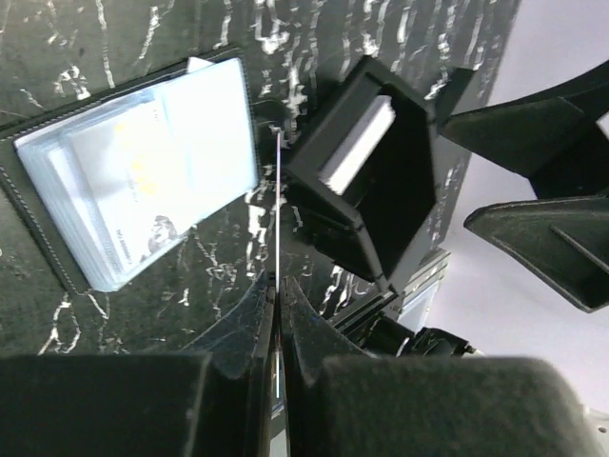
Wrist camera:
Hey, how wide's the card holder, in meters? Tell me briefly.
Around 0.097 metres across.

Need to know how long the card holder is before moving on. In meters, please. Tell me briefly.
Looks like 0.149 metres.

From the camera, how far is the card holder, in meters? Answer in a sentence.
Its depth is about 0.181 metres.

